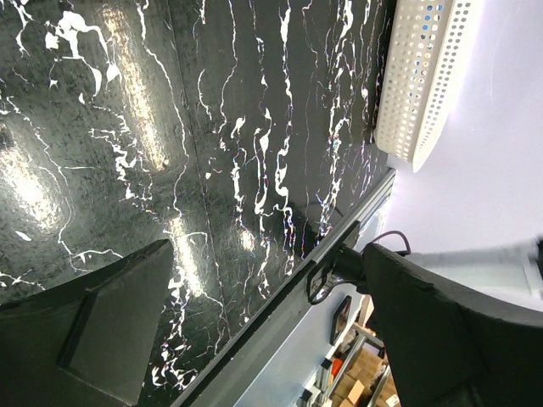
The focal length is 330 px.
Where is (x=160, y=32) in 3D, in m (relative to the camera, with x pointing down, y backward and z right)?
(-0.112, -0.210, -0.072)

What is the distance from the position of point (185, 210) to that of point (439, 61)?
0.40 m

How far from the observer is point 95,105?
0.19 m

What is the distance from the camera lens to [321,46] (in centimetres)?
36.2

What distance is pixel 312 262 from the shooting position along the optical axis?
596 mm

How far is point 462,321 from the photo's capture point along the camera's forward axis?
72 millimetres

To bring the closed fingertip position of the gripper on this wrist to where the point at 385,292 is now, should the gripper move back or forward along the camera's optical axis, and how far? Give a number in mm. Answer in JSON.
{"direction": "back", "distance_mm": 38}

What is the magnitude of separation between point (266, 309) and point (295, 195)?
0.19m

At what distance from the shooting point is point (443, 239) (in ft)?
2.85

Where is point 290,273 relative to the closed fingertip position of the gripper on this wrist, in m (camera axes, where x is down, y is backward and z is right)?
(0.088, -0.384, 0.031)

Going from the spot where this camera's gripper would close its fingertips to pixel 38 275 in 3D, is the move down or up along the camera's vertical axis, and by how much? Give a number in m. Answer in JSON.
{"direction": "down", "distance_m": 0.023}

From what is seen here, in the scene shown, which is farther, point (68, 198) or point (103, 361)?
point (68, 198)

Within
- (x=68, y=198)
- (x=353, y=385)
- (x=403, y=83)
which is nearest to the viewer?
(x=68, y=198)

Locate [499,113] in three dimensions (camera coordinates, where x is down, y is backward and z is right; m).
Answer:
(-0.183, -0.641, 0.444)

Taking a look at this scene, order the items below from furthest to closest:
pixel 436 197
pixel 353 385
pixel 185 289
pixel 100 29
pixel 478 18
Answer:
pixel 353 385 > pixel 436 197 > pixel 478 18 > pixel 185 289 > pixel 100 29

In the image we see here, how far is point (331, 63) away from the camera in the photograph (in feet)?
1.29

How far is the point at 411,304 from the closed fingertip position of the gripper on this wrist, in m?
0.07

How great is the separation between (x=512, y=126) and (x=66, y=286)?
78.0cm

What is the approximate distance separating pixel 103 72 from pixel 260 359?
1.633 feet

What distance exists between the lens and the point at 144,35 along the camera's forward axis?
202mm

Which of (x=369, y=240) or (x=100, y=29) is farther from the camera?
(x=369, y=240)

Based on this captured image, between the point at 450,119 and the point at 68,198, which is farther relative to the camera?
the point at 450,119

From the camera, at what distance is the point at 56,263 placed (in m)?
0.21

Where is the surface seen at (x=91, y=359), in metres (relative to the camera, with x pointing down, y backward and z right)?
(0.038, -0.080, -0.045)

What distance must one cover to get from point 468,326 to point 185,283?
289 mm

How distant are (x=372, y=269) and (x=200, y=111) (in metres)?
0.19

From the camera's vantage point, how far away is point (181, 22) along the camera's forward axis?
219mm
